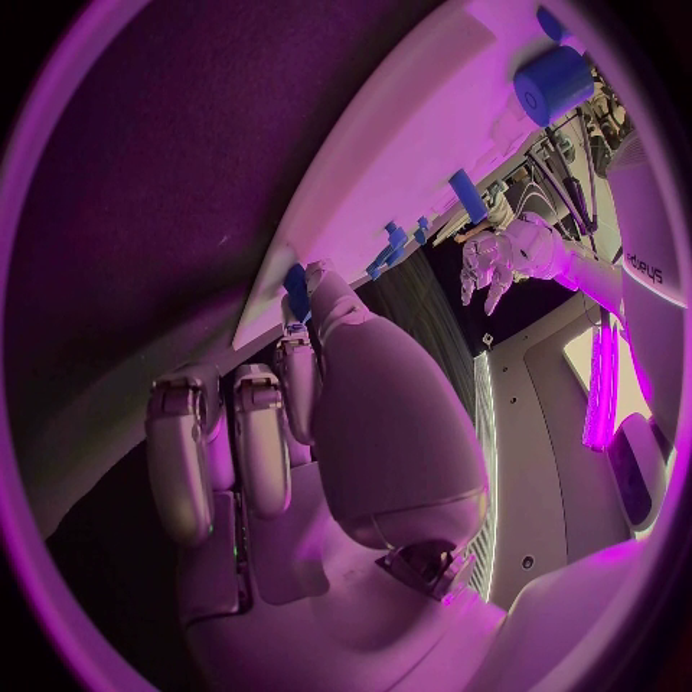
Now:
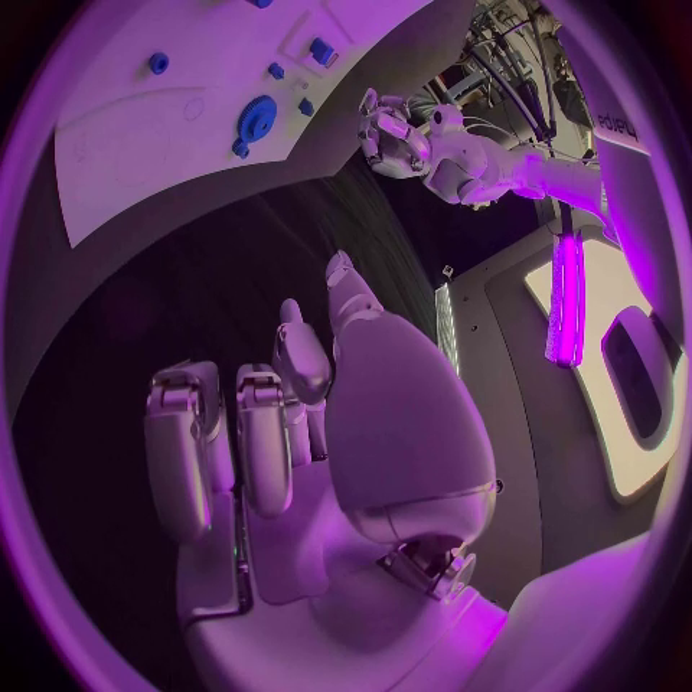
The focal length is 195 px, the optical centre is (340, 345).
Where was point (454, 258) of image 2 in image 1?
[494, 327]
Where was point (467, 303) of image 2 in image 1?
[507, 374]
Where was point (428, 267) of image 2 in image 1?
[469, 335]
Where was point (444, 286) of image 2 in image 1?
[483, 353]
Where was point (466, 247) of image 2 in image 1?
[506, 315]
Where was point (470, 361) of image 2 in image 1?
[508, 433]
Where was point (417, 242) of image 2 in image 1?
[459, 310]
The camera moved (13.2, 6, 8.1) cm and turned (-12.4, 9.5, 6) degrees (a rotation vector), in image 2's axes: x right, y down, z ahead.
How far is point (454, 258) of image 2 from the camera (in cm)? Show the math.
Same point in image 1: (494, 327)
Lens distortion: too large to triangulate
Estimated depth ≈ 244.4 cm
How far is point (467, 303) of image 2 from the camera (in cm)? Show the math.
Same point in image 1: (507, 374)
Lens distortion: too large to triangulate
Estimated depth ≈ 205.6 cm
